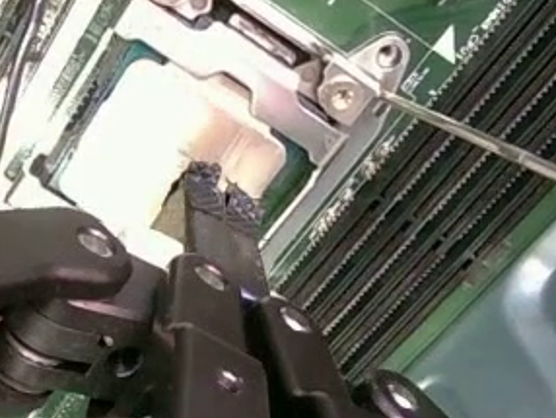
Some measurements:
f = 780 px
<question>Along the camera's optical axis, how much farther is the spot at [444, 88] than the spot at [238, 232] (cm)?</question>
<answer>3.7</answer>
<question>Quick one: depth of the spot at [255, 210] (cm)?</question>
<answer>16.1</answer>
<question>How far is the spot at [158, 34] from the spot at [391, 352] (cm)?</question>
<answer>10.9</answer>
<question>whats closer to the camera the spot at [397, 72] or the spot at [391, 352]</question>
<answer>spot at [397, 72]</answer>
